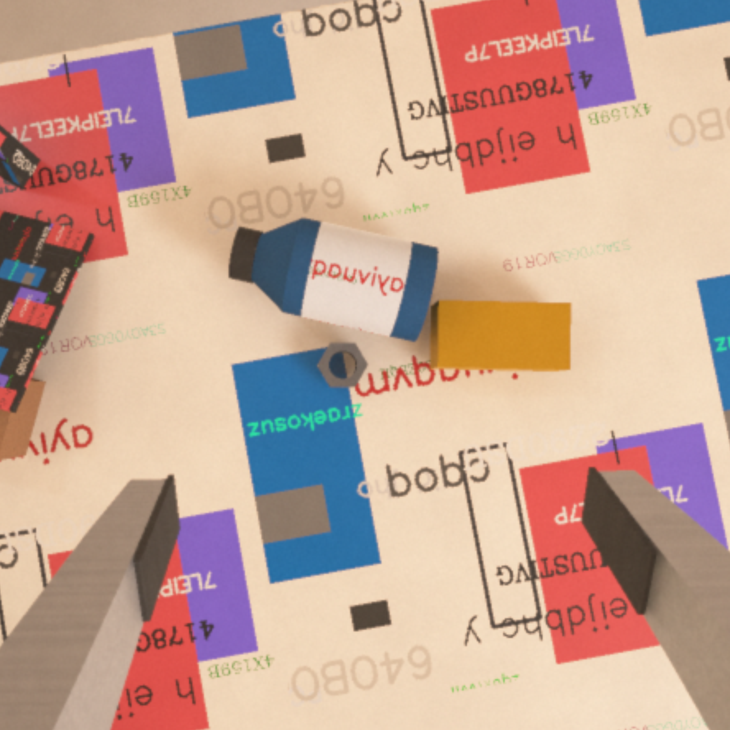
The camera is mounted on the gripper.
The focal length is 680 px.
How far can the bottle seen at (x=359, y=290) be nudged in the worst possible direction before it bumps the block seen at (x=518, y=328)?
8 mm.
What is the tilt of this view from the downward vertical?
5 degrees.
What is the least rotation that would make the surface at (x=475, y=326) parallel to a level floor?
0 degrees.
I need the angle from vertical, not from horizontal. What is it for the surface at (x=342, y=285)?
70 degrees.
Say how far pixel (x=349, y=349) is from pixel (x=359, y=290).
49 mm.
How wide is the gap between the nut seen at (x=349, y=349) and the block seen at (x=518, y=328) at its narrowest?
38 mm.
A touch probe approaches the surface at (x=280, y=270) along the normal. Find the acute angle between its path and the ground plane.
52 degrees.
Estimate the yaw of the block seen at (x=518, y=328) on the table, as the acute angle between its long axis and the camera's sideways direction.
1 degree.
